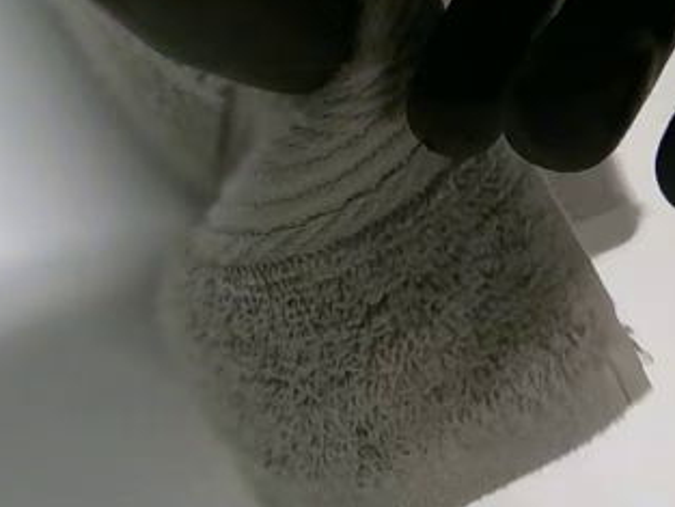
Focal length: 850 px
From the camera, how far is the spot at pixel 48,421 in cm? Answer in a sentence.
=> The range from the camera to the spot at pixel 48,421 is 22.2 centimetres.
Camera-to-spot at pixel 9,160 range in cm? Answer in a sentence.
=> Relative to the camera, the spot at pixel 9,160 sits at a depth of 23.9 centimetres.
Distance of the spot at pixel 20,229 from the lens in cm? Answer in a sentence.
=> Along the camera's viewing axis, the spot at pixel 20,229 is 23.2 centimetres out.
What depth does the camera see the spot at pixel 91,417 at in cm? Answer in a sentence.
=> The spot at pixel 91,417 sits 22.7 centimetres from the camera.
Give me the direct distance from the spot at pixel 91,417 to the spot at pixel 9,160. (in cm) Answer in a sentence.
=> The 3D distance between the spot at pixel 91,417 and the spot at pixel 9,160 comes to 7.2 centimetres.
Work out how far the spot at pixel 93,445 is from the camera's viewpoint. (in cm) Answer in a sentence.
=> Looking through the camera, the spot at pixel 93,445 is about 22.6 centimetres away.
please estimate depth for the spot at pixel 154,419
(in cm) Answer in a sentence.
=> In this image, the depth of the spot at pixel 154,419 is roughly 23.5 centimetres.
